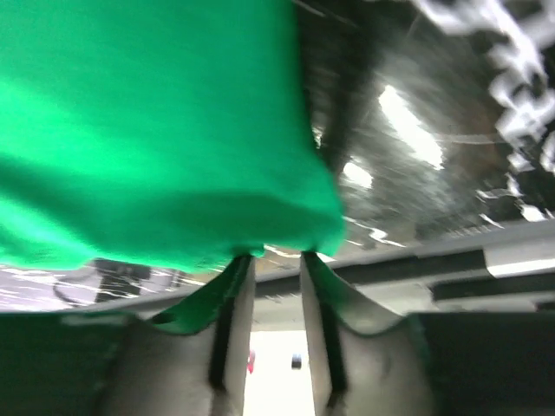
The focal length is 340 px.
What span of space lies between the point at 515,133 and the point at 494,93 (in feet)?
0.05

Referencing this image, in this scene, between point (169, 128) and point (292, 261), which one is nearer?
point (169, 128)

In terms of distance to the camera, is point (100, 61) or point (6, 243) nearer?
point (100, 61)

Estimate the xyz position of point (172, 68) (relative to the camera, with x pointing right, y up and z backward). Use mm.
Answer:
(-22, 28, -67)

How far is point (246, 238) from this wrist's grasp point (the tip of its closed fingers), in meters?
0.02

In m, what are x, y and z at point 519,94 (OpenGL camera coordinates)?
(0.047, 0.023, -0.067)

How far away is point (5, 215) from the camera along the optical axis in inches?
4.80

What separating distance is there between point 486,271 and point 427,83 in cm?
12.3

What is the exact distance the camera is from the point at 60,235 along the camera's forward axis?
135 millimetres

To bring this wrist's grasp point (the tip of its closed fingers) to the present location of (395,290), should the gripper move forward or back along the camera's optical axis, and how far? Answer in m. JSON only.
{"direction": "forward", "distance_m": 0.047}

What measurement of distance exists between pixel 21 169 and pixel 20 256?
7.3 centimetres

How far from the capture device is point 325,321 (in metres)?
0.07

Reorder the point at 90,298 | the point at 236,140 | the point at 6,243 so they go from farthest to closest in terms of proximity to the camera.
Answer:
the point at 90,298 → the point at 6,243 → the point at 236,140

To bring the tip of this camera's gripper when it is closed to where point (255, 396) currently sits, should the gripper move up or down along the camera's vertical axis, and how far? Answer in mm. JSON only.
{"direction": "down", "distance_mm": 456}

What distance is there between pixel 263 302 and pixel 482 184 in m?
0.20

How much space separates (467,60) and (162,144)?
7.0 centimetres

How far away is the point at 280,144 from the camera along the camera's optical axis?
0.278 feet

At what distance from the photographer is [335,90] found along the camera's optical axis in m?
0.07

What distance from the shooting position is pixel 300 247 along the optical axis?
147mm

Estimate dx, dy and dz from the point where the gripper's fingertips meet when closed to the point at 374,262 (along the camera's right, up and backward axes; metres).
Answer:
(0.055, -0.010, -0.046)

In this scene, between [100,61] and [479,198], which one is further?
[479,198]

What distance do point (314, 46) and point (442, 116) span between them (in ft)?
0.11

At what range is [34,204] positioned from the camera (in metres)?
0.12

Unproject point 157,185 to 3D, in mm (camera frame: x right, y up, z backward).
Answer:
(-38, 8, -105)

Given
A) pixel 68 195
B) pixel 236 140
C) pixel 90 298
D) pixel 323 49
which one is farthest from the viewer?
pixel 90 298

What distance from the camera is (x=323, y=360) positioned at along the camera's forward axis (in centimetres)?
6.8

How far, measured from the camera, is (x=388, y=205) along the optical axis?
111mm
